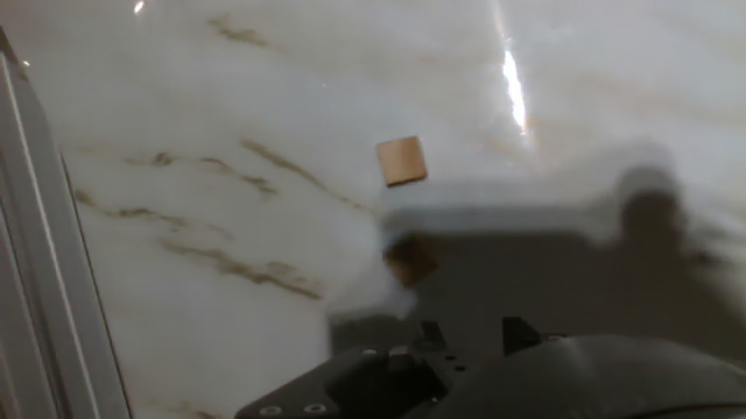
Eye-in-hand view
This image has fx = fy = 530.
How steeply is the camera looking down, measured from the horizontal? 79°
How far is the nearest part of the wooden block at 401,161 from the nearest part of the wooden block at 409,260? 2.6 cm
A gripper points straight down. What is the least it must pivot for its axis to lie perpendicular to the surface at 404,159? 2°
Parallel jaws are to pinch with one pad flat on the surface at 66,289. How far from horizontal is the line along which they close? 88°
